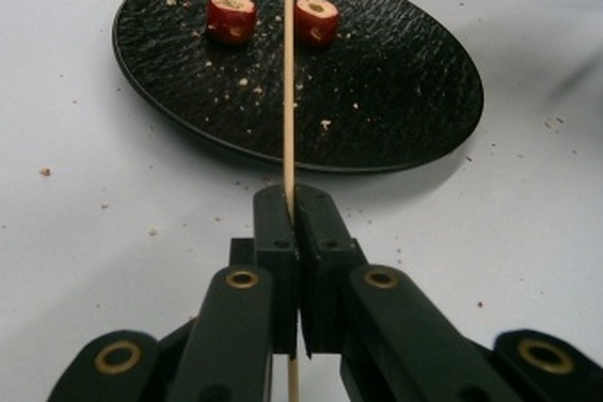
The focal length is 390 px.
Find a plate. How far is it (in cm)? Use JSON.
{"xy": [388, 95], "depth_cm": 21.7}
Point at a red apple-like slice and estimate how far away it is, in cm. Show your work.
Location: (232, 9)
Edges: (207, 18), (255, 18)
Apparent size = 255 − 207 = 48 px
True size ≈ 2.7 cm
Distance = focal length × true size / apparent size = 390 × 2.7 / 48 = 21.9 cm
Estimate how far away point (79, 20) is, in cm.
24.1
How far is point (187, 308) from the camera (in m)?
0.14
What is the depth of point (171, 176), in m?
0.17
